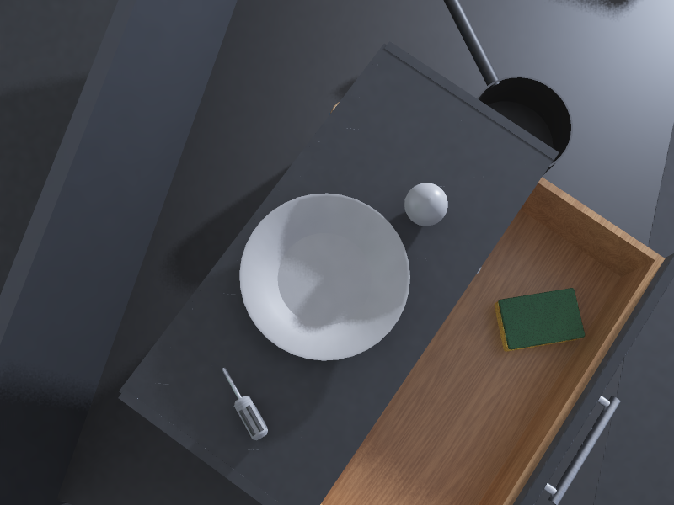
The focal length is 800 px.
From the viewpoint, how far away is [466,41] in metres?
1.34

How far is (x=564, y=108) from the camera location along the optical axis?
4.382 feet

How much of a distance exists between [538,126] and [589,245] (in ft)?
1.77

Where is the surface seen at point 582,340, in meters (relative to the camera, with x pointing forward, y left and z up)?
(0.921, -0.281, -0.101)

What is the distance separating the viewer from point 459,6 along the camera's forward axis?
1.33m

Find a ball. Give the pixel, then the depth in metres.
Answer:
[425, 204], 0.778 metres

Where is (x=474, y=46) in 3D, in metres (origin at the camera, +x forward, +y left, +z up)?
(1.332, -0.228, 0.341)

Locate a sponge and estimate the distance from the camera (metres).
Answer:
[539, 319], 0.902 metres

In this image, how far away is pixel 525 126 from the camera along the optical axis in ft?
4.64

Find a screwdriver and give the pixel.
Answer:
(248,412)

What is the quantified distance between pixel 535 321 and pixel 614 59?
2.469ft

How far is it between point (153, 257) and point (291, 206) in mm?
606

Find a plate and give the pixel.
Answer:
(324,277)

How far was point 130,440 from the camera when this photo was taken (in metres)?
1.27

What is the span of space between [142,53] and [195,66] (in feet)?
0.90

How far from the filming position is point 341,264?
2.625 ft

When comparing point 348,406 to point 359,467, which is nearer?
point 348,406

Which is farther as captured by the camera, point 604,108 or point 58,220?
point 604,108

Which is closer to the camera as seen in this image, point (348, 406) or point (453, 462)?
point (348, 406)

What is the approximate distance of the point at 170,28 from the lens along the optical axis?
1120 mm

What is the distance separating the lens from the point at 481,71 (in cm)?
133.9
